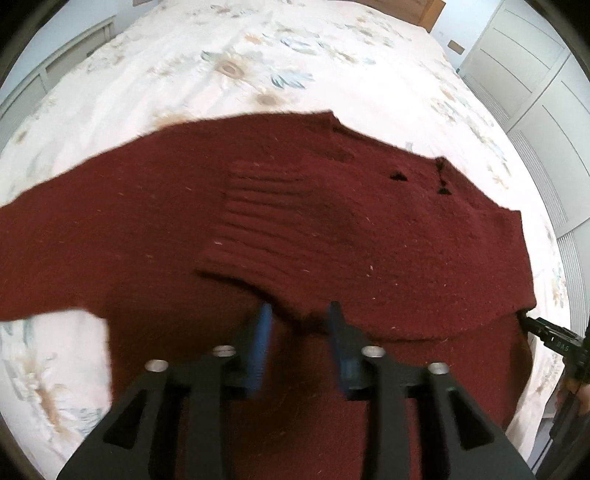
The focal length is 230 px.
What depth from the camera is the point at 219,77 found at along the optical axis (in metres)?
0.250

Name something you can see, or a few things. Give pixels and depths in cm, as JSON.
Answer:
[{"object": "sleeve", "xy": [280, 222], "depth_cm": 16.7}]

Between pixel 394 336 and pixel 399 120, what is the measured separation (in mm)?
320

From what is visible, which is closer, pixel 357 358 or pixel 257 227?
pixel 357 358

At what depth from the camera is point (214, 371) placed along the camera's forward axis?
0.066m

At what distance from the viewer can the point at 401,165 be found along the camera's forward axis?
232mm

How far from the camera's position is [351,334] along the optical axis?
9.4 centimetres

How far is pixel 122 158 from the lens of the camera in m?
0.168

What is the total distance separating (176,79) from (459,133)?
1.808 feet

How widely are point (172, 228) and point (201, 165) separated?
0.064 m

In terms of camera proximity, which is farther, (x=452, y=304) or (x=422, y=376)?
(x=452, y=304)

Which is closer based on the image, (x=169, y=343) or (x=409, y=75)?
(x=169, y=343)

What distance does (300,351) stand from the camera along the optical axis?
14.4 cm

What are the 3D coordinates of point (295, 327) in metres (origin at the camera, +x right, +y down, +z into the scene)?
(-0.002, 0.053, 0.148)

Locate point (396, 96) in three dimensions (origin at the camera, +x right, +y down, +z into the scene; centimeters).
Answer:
(19.1, -29.7, 33.5)

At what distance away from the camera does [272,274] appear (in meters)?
0.152

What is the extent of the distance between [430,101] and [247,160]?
48.6 cm

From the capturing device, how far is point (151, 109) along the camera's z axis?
0.671ft
